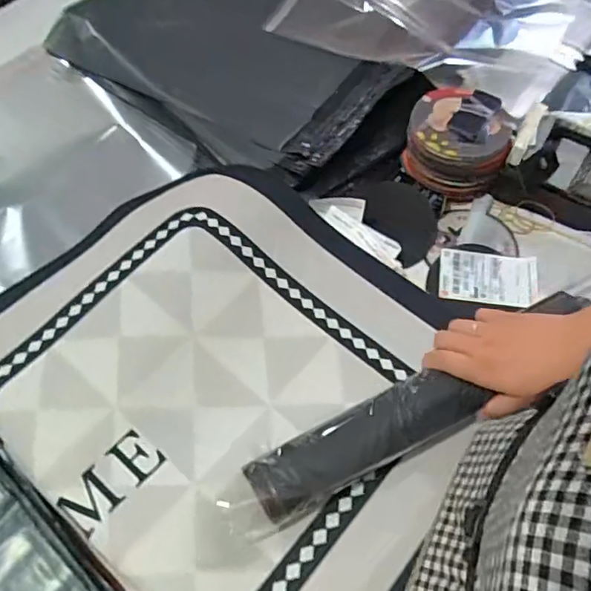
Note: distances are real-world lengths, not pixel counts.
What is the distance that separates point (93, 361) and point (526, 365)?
0.448 metres

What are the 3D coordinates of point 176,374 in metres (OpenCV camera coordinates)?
(-0.130, 0.086, 0.610)

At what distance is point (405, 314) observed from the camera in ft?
2.186

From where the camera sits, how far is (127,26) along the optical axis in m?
1.011

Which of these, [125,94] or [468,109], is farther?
[125,94]

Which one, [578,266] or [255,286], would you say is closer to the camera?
[255,286]

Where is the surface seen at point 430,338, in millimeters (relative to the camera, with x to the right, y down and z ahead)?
(155, 49, 641)

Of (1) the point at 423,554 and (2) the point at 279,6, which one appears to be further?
(2) the point at 279,6

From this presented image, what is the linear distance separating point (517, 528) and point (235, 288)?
472 millimetres

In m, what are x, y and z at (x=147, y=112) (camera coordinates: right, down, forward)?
(-0.246, -0.305, 0.930)

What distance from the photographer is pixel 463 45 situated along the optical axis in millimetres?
941

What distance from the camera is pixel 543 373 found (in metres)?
0.517

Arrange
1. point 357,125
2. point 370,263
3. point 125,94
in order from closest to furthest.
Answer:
point 370,263
point 357,125
point 125,94

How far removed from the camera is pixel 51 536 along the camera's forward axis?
1.832 ft

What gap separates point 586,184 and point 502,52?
0.327 metres

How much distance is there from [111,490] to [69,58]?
80.4 centimetres

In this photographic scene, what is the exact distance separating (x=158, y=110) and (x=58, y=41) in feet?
0.869

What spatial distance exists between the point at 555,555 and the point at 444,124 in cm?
70.3

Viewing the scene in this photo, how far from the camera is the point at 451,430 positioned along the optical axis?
55.6 centimetres

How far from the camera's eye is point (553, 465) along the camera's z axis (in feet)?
0.761

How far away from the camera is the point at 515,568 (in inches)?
8.43

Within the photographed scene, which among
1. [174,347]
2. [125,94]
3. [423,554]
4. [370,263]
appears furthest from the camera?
[125,94]

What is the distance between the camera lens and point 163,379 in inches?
23.97
